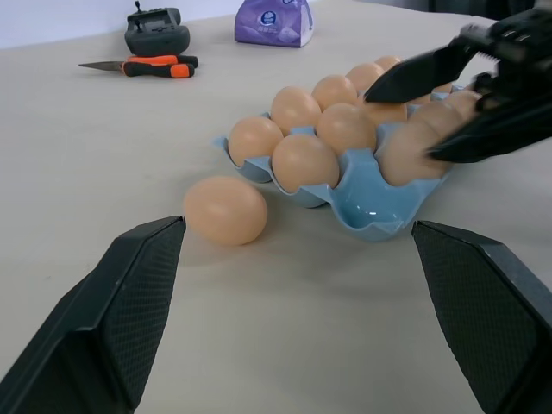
Between the point at (x=231, y=197) and the point at (x=455, y=261), the more distant from the lens is the point at (x=231, y=197).
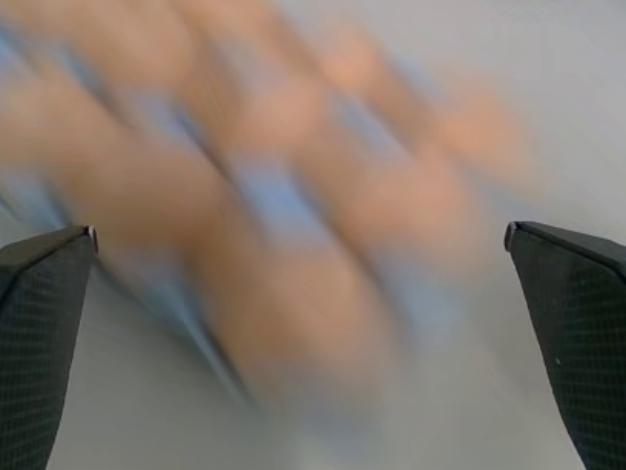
Between the point at (x=83, y=275) and the point at (x=36, y=424), the more distant from the lens is the point at (x=83, y=275).
